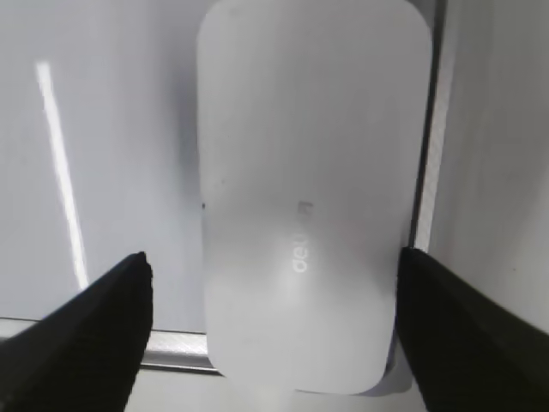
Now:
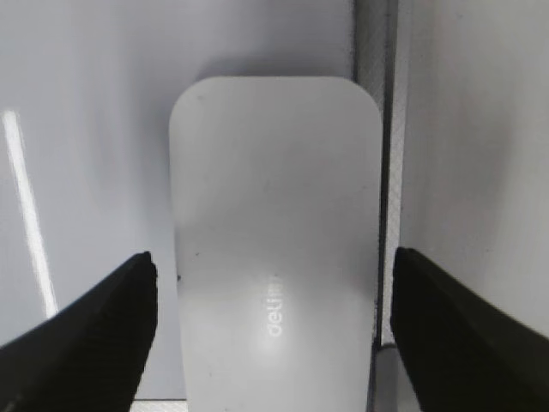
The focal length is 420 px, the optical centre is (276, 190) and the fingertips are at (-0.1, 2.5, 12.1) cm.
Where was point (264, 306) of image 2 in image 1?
[290, 241]
